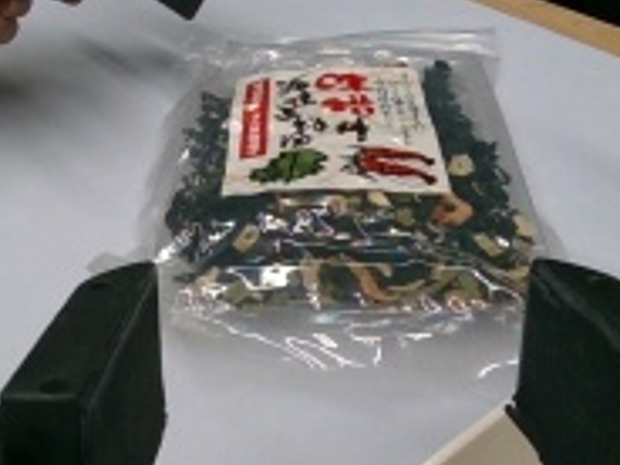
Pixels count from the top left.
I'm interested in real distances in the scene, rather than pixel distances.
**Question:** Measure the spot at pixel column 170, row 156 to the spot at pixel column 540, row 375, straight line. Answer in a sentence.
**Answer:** Measured point to point, the spot at pixel column 170, row 156 and the spot at pixel column 540, row 375 are 30.2 cm apart.

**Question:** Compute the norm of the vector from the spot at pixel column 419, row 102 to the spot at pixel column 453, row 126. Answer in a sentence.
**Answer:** The segment joining the spot at pixel column 419, row 102 and the spot at pixel column 453, row 126 has a length of 2.6 cm.

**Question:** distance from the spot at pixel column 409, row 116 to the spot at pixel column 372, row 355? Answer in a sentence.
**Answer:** Measured in 3D, the distance from the spot at pixel column 409, row 116 to the spot at pixel column 372, row 355 is 14.6 cm.

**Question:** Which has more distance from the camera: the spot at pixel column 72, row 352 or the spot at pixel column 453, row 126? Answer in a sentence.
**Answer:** Of the spot at pixel column 453, row 126 and the spot at pixel column 72, row 352, the more distant from the viewpoint is the spot at pixel column 453, row 126.

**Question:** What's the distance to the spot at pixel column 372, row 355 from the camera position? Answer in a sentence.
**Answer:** The depth of the spot at pixel column 372, row 355 is 27.0 cm.

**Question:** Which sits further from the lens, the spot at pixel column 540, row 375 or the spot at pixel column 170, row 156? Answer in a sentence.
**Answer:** Depth comparison of the spot at pixel column 170, row 156 and the spot at pixel column 540, row 375: the farther is the spot at pixel column 170, row 156.

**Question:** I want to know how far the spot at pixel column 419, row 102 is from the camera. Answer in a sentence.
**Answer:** From the viewpoint of this photo, the spot at pixel column 419, row 102 is 38.3 cm away.

